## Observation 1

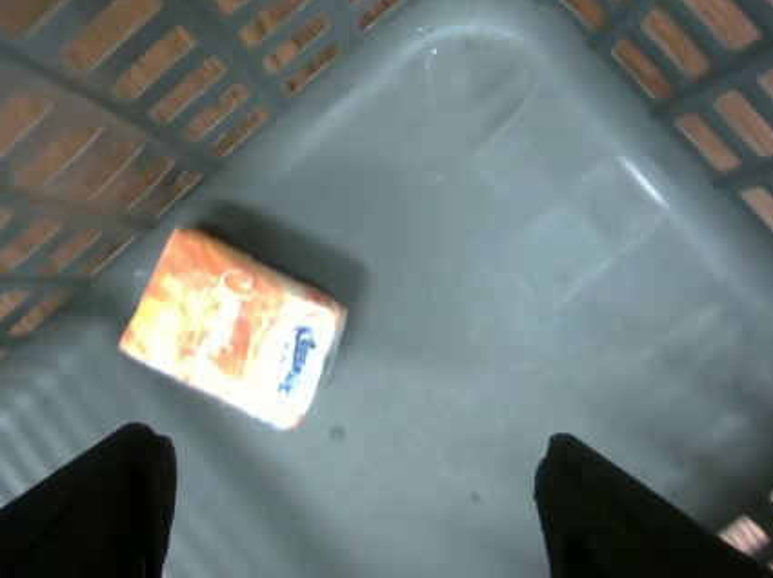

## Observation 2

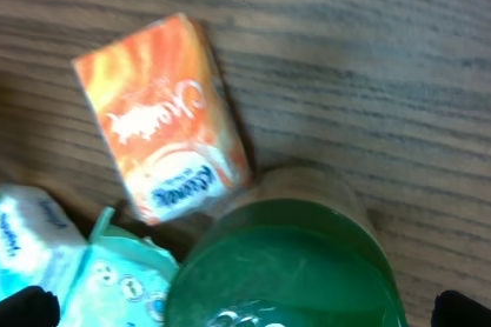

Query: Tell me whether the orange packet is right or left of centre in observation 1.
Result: Left
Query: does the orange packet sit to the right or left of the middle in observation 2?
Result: Left
